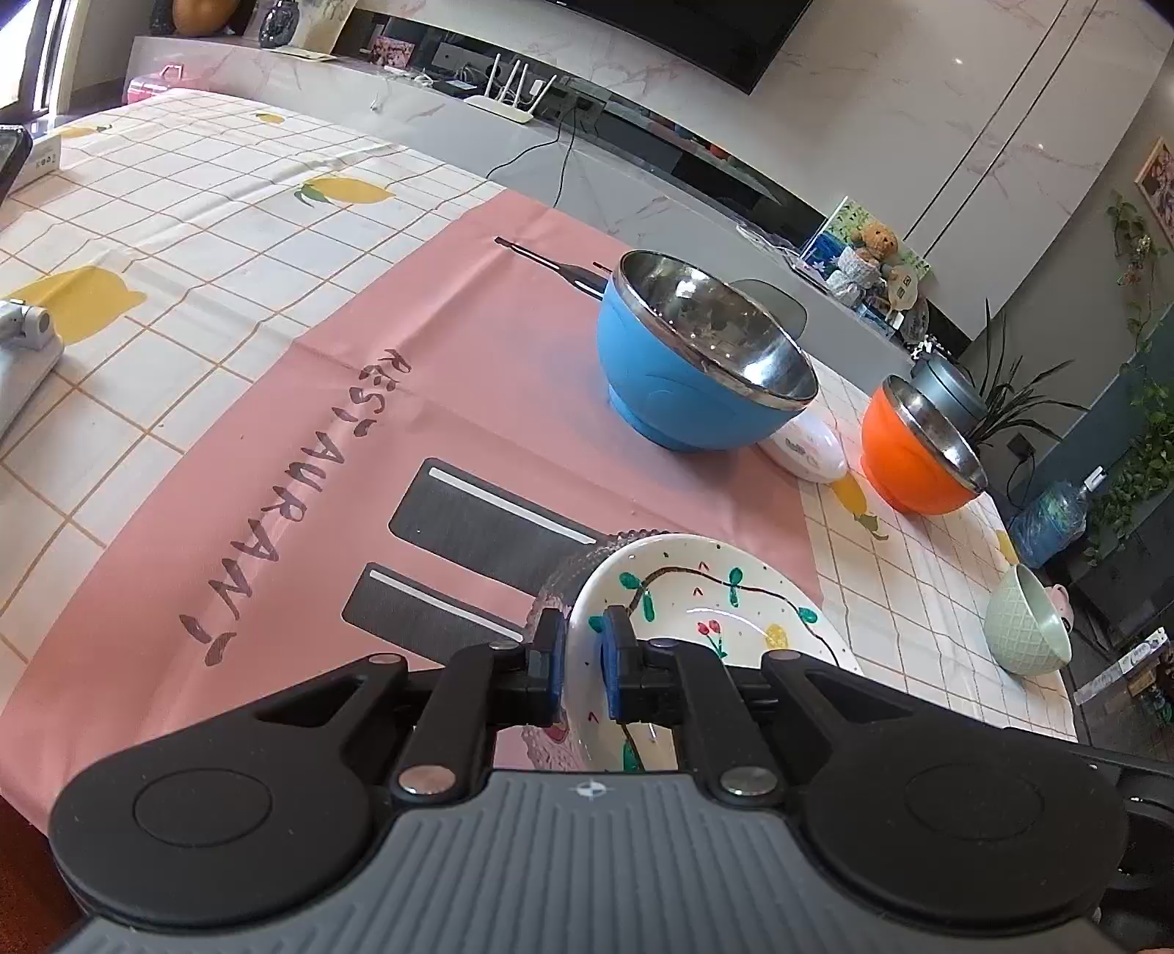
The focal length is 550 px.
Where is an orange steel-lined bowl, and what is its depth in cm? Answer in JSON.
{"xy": [903, 470], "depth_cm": 35.7}
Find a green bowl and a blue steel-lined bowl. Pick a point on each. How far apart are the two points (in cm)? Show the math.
Green bowl: pixel (1024, 632), depth ≈ 29.0 cm
Blue steel-lined bowl: pixel (661, 390), depth ≈ 24.4 cm
Gap in the image plane ≈ 31.6 cm
Depth gap = 29.0 − 24.4 = 4.6 cm
Distance = √(gap in the image plane² + depth gap²) = √(31.6² + 4.6²) = 31.9 cm
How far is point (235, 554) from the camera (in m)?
0.146
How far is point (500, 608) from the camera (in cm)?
18.1
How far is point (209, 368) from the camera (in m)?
0.184
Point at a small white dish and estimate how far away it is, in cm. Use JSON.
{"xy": [804, 452], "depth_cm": 36.4}
